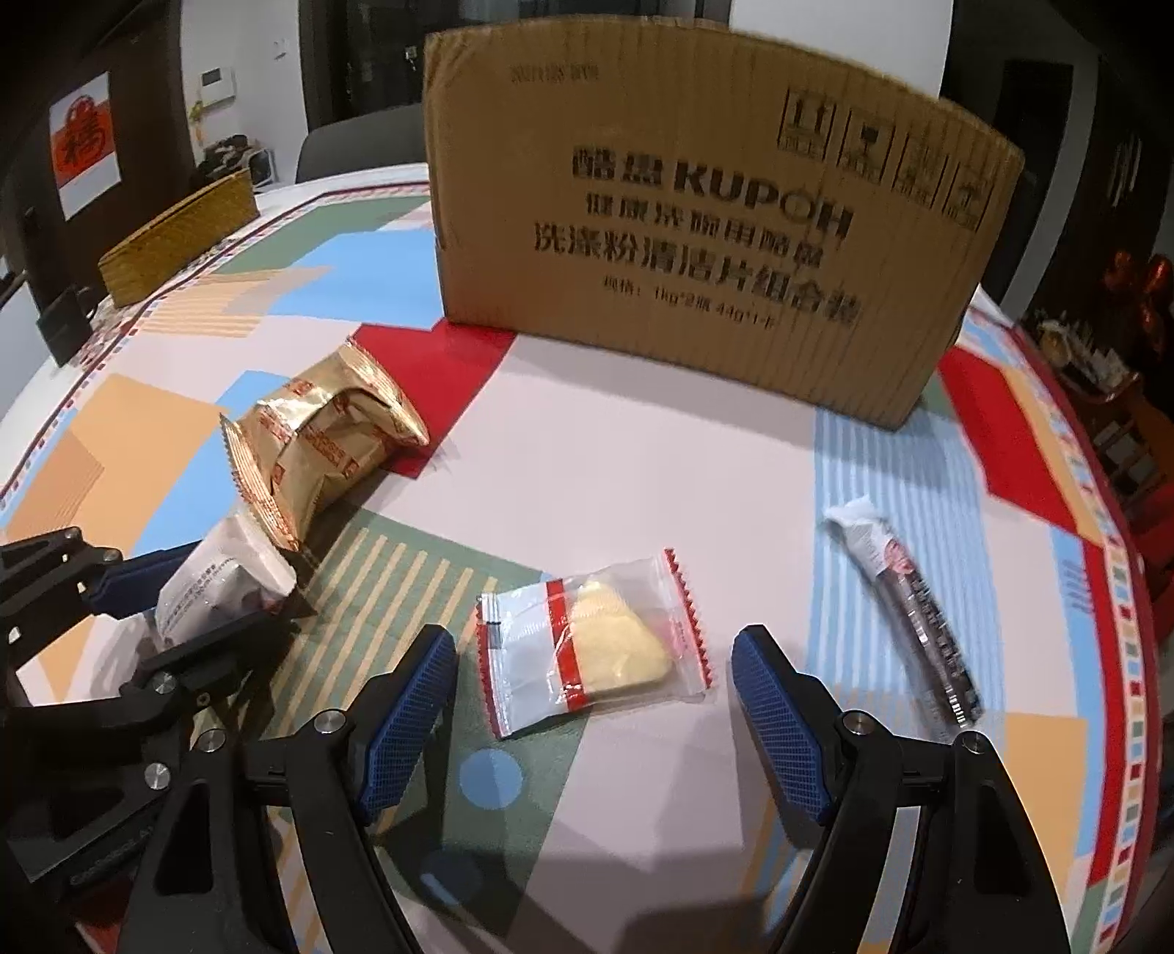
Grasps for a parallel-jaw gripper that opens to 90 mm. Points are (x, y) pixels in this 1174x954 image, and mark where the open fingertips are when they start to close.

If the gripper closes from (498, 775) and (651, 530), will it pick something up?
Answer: No

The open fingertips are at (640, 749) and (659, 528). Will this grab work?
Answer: Yes

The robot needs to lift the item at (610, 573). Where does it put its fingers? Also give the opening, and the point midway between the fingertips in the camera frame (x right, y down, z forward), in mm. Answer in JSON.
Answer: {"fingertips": [[590, 519], [626, 777]], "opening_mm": 80, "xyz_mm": [4, 37, 124]}

